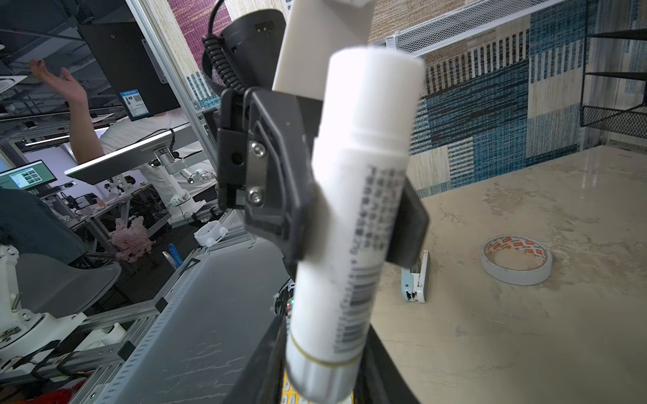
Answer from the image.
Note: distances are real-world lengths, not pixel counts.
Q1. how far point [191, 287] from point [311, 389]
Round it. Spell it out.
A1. seventy-three centimetres

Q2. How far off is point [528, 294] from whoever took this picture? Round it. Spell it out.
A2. thirty-four centimetres

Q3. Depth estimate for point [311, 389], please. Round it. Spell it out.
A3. seven centimetres

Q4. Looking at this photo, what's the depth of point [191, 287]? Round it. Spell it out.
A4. sixty-six centimetres

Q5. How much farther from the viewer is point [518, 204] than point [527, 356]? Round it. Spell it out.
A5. twenty-two centimetres

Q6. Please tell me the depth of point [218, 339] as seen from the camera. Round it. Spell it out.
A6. forty-seven centimetres

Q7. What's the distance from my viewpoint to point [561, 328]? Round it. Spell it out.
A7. twenty-nine centimetres

